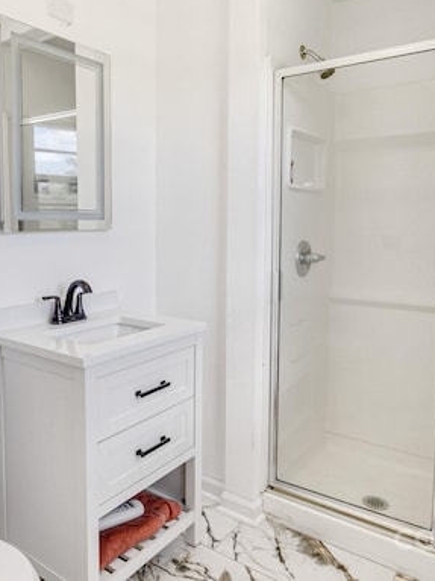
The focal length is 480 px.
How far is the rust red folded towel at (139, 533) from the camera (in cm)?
168.1
